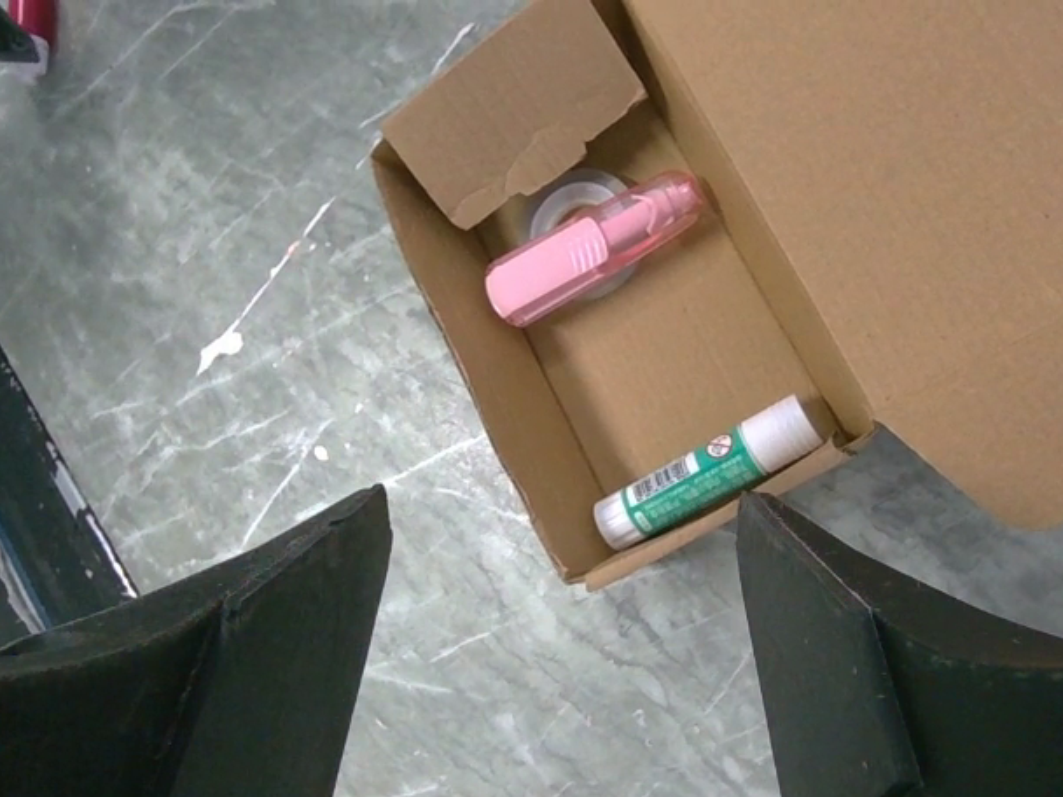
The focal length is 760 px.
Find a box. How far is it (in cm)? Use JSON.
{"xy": [988, 166], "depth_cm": 19.8}
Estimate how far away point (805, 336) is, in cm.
24.2
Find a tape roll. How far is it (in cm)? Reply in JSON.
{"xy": [586, 187], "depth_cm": 29.2}
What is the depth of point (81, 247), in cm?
41.8
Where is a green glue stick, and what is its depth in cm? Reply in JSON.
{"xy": [771, 437], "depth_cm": 24.9}
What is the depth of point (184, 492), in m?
0.38
